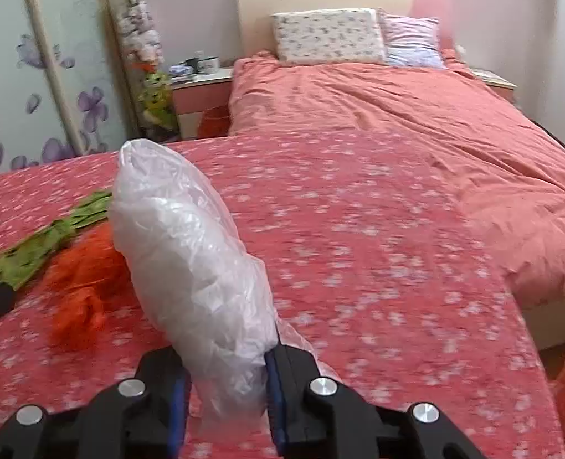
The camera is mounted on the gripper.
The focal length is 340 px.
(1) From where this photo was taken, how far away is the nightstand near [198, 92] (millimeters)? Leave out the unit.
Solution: 1906
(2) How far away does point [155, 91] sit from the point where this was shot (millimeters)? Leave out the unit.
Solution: 2017
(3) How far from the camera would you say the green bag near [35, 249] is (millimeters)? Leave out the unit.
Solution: 269
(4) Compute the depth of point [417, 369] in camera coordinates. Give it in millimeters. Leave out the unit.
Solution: 188
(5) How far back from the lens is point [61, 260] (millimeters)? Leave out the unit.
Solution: 259
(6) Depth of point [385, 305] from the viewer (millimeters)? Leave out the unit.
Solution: 228
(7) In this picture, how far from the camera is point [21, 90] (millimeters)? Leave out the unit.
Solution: 1081
